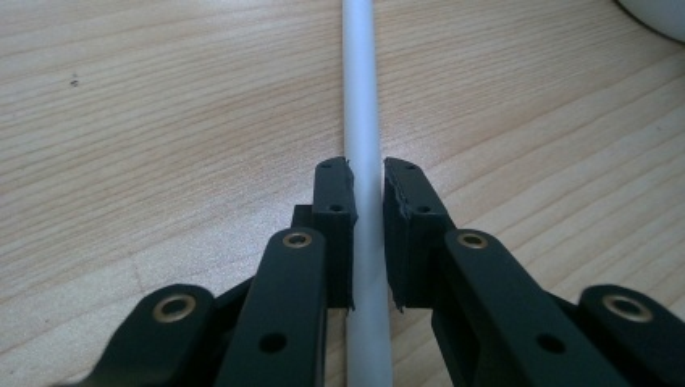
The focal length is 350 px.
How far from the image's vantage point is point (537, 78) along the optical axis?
144 mm

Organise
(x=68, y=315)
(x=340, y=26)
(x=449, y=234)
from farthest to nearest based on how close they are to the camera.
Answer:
(x=340, y=26), (x=68, y=315), (x=449, y=234)

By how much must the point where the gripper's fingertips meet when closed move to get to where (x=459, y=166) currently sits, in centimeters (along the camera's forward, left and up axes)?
(1.1, -3.2, 1.7)

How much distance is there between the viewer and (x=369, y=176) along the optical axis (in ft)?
0.34

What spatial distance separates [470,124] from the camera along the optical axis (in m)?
0.13

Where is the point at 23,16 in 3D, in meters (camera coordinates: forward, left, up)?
(0.130, 0.119, 0.066)

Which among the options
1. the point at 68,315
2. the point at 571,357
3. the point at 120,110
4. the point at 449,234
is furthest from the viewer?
the point at 120,110

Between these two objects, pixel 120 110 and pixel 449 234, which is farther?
pixel 120 110

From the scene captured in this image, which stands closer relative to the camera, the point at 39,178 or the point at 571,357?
the point at 571,357

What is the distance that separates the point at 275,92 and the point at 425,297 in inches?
3.49

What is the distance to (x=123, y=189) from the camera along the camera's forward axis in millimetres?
110

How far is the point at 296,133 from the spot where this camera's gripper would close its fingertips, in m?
0.04

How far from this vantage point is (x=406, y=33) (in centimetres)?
14.6

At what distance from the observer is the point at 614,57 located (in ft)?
0.50

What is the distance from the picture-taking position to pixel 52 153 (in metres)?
0.11

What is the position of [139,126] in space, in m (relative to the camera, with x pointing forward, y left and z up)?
(0.118, 0.069, 0.023)

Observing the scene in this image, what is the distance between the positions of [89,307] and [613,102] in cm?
20.0

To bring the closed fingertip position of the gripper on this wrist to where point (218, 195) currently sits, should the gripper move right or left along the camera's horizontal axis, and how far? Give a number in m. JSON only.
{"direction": "left", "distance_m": 0.049}

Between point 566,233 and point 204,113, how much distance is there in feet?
0.43

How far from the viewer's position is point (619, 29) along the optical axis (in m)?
0.16

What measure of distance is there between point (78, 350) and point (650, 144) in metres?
0.20

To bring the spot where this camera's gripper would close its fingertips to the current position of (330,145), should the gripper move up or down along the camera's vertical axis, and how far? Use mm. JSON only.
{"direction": "up", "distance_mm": 24}

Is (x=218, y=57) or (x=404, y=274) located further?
(x=218, y=57)

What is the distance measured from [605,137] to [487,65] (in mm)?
53

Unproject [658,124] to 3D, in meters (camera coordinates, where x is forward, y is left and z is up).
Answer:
(0.140, -0.127, 0.028)

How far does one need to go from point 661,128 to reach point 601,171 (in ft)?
0.12

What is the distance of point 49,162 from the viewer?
111mm
